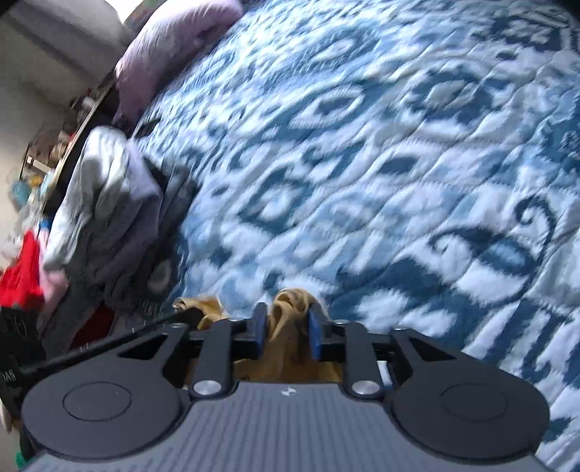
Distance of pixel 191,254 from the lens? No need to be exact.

Roughly 13 in from the viewpoint.

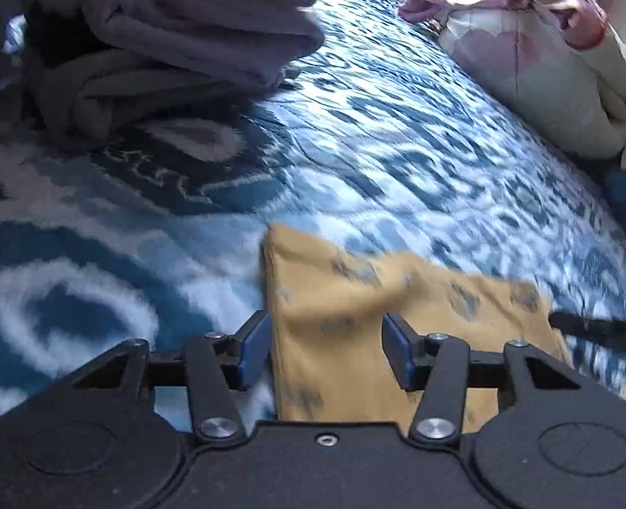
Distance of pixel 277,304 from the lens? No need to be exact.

Roughly 7 in from the viewpoint.

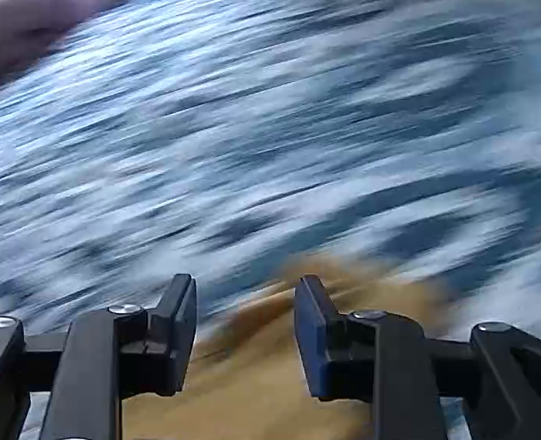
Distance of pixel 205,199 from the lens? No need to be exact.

Roughly 13 in from the viewpoint.

